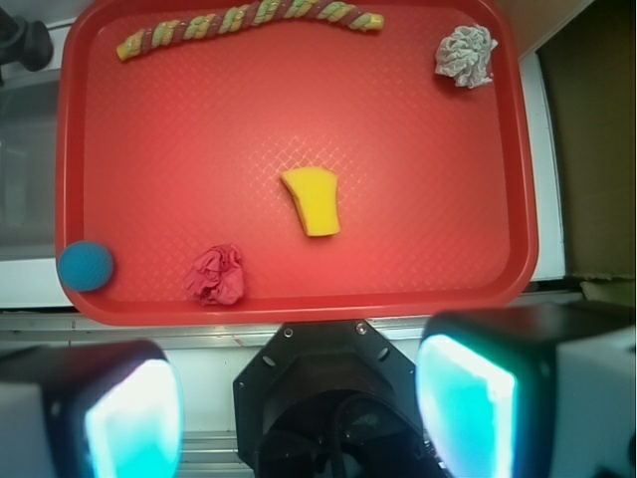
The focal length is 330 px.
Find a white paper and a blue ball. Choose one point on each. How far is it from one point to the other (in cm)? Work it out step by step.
White paper: at (467, 56), depth ≈ 25.5 cm
Blue ball: at (84, 265), depth ≈ 25.2 cm
Offset in the image plane ≈ 35.1 cm
Depth offset = 25.5 − 25.2 = 0.3 cm
Total distance = √(offset in the image plane² + depth offset²) = √(35.1² + 0.3²) = 35.1 cm
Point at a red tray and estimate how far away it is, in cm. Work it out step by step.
Position in the image: (90, 149)
Opposite edges: (57, 162), (530, 162)
Span in pixels = 530 − 57 = 473 px
Physical span ≈ 41.2 cm
Depth = focal length × physical span ÷ span in pixels = 330 × 41.2 ÷ 473 = 28.7 cm
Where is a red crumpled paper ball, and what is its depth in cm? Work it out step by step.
Position in the image: (214, 275)
Opposite edges: (214, 247), (214, 304)
Span in pixels = 304 − 247 = 57 px
Physical span ≈ 4.7 cm
Depth = focal length × physical span ÷ span in pixels = 330 × 4.7 ÷ 57 = 27.2 cm
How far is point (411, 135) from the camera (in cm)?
29.1
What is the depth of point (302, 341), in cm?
26.7
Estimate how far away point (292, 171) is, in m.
0.274
